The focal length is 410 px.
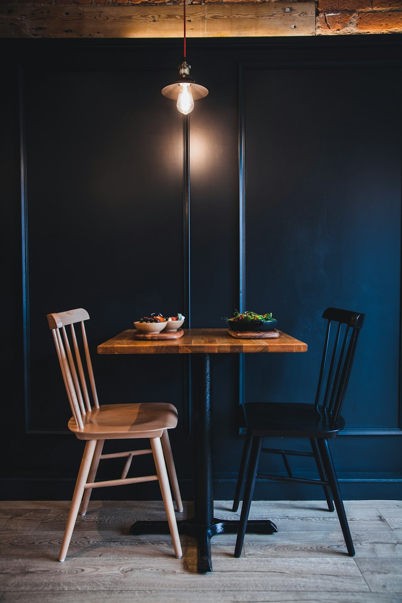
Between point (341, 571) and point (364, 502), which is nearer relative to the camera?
point (341, 571)

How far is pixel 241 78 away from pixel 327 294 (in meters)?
1.29

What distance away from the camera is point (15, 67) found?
7.49 feet

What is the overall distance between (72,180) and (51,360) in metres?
1.03

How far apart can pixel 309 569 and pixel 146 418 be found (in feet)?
2.98

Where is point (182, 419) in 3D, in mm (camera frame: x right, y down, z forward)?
(-103, 668, 2320)

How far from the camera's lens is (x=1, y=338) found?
92.1 inches

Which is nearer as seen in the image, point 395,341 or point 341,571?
point 341,571

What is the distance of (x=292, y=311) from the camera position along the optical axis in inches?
91.6

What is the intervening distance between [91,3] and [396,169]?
201cm

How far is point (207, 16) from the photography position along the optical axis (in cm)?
240

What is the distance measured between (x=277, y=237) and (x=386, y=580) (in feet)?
5.38

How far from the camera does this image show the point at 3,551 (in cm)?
180

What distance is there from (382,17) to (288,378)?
2.16m

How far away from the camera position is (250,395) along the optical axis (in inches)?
91.8

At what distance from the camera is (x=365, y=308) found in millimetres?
2326

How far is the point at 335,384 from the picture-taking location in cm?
183

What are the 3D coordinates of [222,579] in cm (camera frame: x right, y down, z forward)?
(8, 110, 162)

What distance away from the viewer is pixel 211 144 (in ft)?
7.56

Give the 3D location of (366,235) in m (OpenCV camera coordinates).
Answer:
(0.93, -0.37, 2.32)
